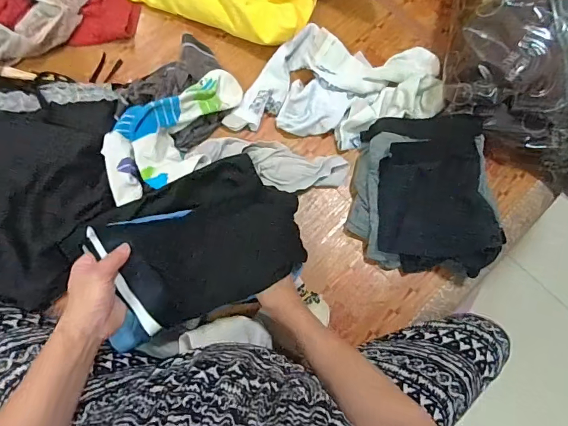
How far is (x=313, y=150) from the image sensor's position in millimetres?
733

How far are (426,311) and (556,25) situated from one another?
0.483 metres

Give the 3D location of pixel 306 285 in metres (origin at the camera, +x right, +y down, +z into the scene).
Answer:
(0.037, 0.120, 0.667)

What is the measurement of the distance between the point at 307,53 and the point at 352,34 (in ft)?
0.367

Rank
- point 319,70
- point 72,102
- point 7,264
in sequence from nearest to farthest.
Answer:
point 7,264, point 72,102, point 319,70

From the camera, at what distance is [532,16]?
1.991ft

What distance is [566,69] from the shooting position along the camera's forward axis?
611mm

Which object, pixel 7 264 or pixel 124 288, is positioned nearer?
pixel 124 288

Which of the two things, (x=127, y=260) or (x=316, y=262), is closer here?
(x=127, y=260)

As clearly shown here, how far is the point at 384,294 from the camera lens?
673 mm

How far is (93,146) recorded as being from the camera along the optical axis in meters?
0.646

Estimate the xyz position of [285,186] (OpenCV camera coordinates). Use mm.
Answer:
(3, -45, 693)

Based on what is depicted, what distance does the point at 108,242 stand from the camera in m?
0.509

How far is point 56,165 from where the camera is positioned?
24.26 inches

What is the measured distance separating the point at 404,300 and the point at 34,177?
614mm

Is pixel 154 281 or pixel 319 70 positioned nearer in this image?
pixel 154 281

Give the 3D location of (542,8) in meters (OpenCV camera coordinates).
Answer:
(0.394, -0.311, 0.614)

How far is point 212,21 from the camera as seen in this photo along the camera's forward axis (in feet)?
2.496

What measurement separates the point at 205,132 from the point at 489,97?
47.4cm

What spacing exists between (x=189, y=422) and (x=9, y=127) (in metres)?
0.558

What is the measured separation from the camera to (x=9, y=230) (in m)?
0.590

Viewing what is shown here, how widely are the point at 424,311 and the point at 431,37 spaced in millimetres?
536

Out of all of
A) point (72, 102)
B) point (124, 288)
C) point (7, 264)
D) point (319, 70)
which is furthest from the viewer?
point (319, 70)
